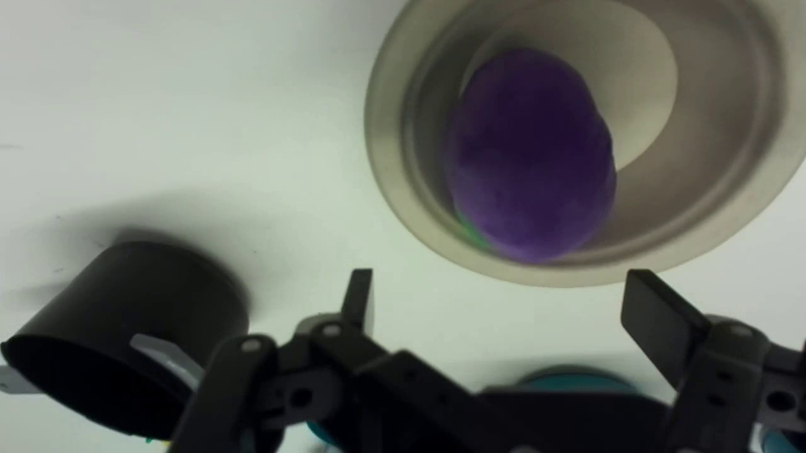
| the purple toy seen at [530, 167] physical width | 5.8 cm |
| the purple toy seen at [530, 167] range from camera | 15.1 cm |
